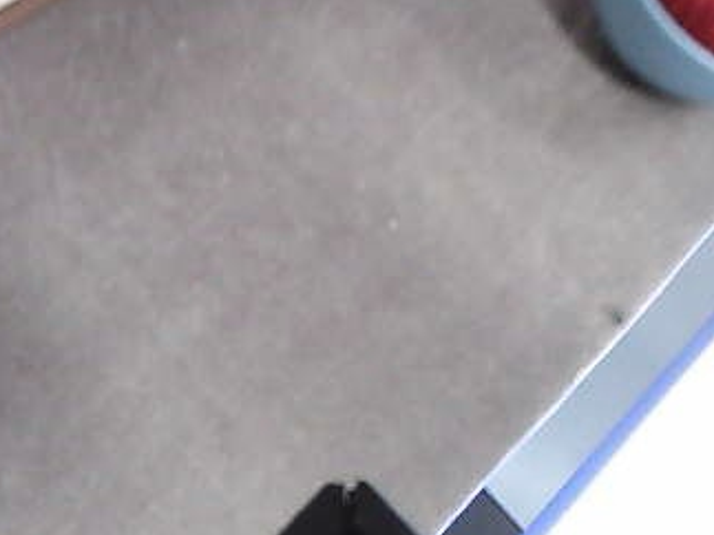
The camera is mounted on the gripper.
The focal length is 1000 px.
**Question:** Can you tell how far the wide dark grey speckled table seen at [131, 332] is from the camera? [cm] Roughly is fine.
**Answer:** 34 centimeters

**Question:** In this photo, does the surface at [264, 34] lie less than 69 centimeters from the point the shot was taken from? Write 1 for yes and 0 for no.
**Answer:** 1

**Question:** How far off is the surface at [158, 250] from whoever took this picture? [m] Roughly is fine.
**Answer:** 0.35 meters

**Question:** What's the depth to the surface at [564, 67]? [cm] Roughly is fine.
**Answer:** 43 centimeters

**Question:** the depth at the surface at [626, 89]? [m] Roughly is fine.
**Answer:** 0.44 meters

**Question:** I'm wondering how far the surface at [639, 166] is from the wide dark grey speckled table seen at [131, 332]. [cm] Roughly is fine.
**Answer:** 22 centimeters

